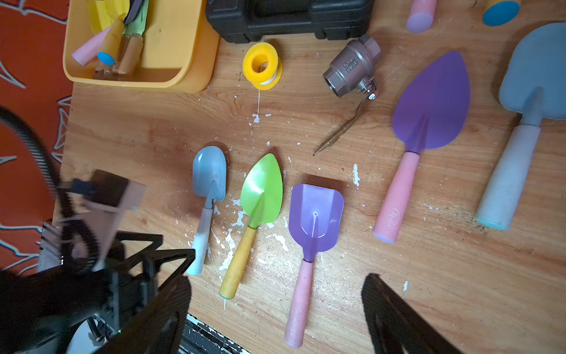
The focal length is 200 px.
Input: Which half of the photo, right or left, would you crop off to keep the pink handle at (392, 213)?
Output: left
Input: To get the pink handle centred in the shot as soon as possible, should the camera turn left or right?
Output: right
